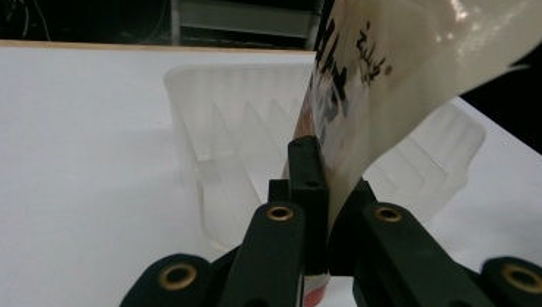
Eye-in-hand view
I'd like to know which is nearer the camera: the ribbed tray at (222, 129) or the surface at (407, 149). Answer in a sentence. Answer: From the camera's viewpoint, the closer of the ribbed tray at (222, 129) and the surface at (407, 149) is the ribbed tray at (222, 129).
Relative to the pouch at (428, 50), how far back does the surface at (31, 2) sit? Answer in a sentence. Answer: The extra depth of the surface at (31, 2) over the pouch at (428, 50) is 58.4in.
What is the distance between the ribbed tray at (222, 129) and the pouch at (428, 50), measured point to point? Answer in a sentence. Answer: Between the ribbed tray at (222, 129) and the pouch at (428, 50), the distance is 8.2in.
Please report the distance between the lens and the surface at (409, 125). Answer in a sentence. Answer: Relative to the camera, the surface at (409, 125) sits at a depth of 2.4in.
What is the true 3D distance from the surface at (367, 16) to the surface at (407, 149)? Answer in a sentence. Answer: The Euclidean distance from the surface at (367, 16) to the surface at (407, 149) measures 10.4in.
